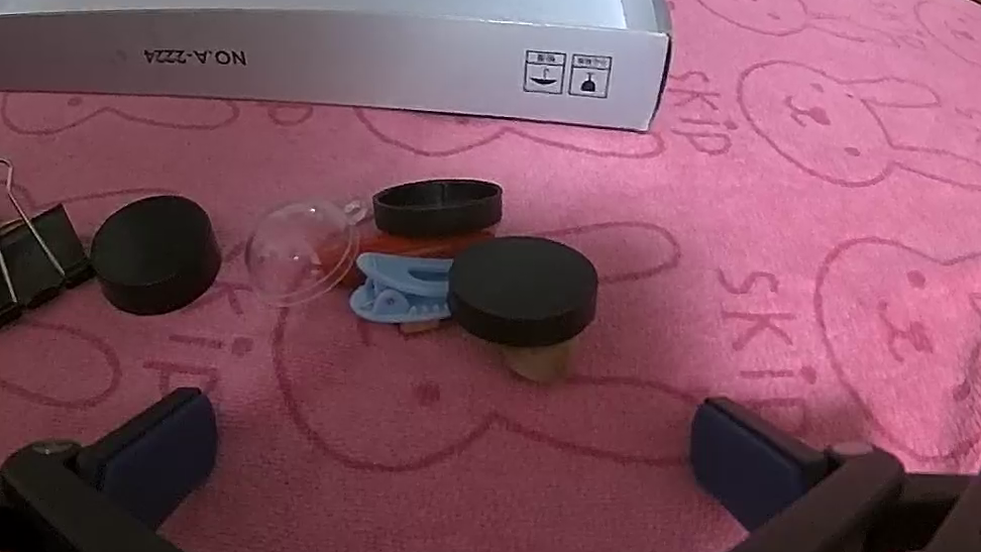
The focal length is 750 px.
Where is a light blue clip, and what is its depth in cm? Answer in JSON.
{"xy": [404, 288], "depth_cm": 17.2}
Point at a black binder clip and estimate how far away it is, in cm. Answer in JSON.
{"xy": [27, 260], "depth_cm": 17.4}
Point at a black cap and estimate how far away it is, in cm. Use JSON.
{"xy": [156, 256], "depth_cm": 17.7}
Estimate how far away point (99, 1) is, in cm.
30.4
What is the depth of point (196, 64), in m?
0.237
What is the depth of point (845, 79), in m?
0.279
